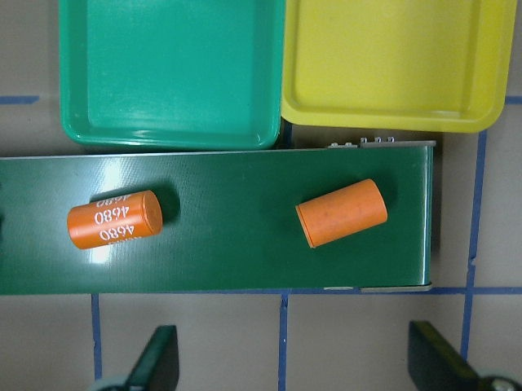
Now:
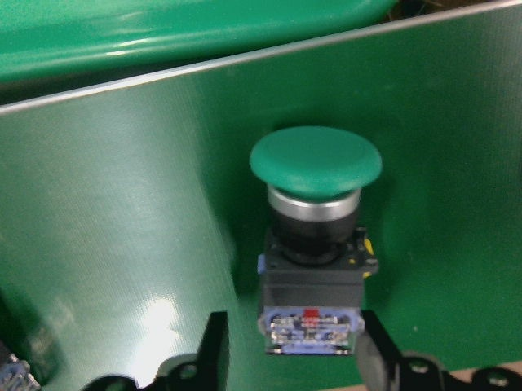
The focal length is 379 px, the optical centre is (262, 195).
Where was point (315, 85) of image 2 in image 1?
[236, 164]
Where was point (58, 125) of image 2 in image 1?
[152, 162]
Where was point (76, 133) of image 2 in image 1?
[157, 166]
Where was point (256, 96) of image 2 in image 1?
[218, 164]
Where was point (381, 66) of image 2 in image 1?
[257, 161]
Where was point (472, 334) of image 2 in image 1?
[288, 269]
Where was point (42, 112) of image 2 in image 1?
[148, 157]
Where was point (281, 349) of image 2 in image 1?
on the gripper
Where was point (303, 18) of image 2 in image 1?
[241, 144]
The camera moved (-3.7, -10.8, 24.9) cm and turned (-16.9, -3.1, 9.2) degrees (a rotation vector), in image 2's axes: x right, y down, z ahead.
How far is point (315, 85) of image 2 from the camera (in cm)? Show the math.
Same point in image 1: (236, 164)
Lens distortion: small
Corrected for the turn = (236, 164) rotated by (16.9, 3.1, -9.2) degrees = (241, 49)
Shift in x = 241 - 315 = -74 px
Pixels from centre = 241 - 262 = -21 px
Depth = (focal length * move right - pixels from centre * move ahead) / shift = (379 * (-3.7) - (-21) * 24.9) / (-74) = (-1402.3 - (-522.9)) / (-74) = -879.4 / (-74) = 11.9 cm
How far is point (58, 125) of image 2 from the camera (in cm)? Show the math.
Same point in image 1: (152, 162)
Lens distortion: small
Corrected for the turn = (152, 162) rotated by (16.9, 3.1, -9.2) degrees = (154, 63)
Shift in x = 154 - 58 = 96 px
Pixels from centre = 154 - 262 = -108 px
Depth = (focal length * move right - pixels from centre * move ahead) / shift = (379 * (-3.7) - (-108) * 24.9) / 96 = (-1402.3 - (-2689.2)) / 96 = 1286.9 / 96 = 13.4 cm
